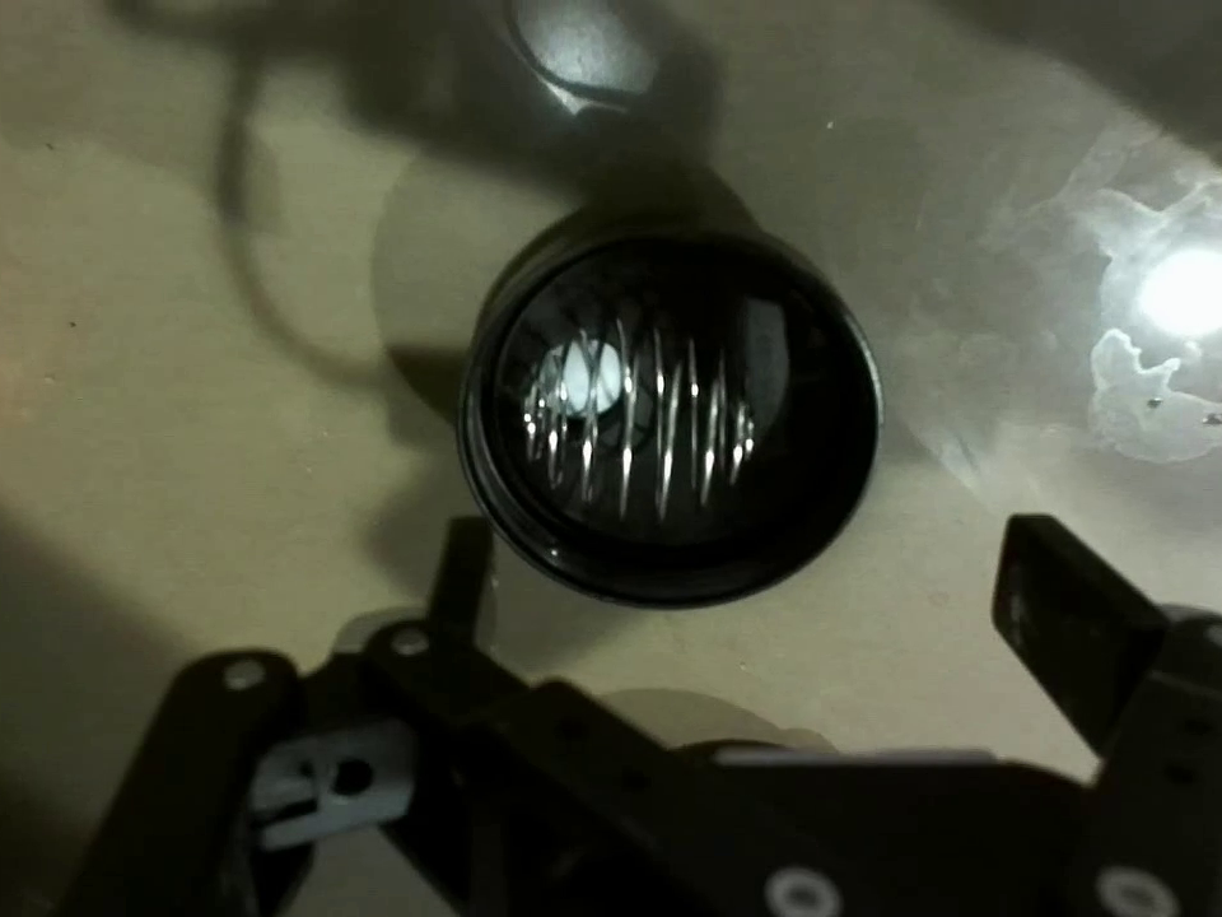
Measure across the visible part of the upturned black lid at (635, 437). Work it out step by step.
Physical size ~ 9.4 cm
Edge pixels: (519, 554), (808, 265)
Size in the image = sqrt((808 - 519)**2 + (554 - 265)**2) = 409 px
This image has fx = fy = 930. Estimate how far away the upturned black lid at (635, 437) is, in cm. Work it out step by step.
Distance from the camera = focal length * physical size / size in the image = 930 * 9.4 / 409 = 21.4 cm
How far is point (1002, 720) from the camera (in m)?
0.302
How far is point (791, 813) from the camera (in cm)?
8.8
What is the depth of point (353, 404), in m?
0.270
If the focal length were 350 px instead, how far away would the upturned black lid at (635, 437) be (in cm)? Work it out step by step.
Distance from the camera = focal length * physical size / size in the image = 350 * 9.4 / 409 = 8.0 cm
